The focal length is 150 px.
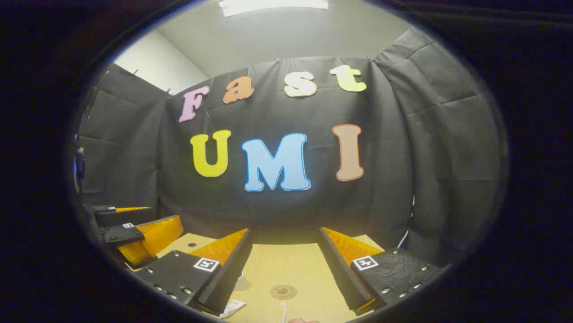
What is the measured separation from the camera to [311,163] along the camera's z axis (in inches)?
27.12

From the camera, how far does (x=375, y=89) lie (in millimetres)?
587

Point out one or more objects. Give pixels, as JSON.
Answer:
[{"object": "toothbrush", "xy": [283, 311]}, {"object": "coaster", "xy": [283, 291]}]

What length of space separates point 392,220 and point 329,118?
0.74 metres

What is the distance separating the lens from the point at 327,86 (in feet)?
2.10

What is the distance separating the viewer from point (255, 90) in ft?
2.32

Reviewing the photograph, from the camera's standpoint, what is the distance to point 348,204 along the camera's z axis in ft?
2.25

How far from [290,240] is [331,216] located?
0.888 feet

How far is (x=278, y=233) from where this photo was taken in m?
0.76

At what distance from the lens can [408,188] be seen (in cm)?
61.2

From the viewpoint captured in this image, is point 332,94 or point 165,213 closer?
point 332,94

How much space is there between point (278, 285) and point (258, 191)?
0.52 m

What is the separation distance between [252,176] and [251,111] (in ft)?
1.29

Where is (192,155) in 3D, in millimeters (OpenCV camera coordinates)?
(-581, -146, 803)

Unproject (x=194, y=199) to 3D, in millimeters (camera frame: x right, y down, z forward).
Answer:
(-579, 173, 816)

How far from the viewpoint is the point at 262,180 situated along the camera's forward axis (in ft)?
2.43

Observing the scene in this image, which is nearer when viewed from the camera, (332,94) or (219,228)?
(332,94)
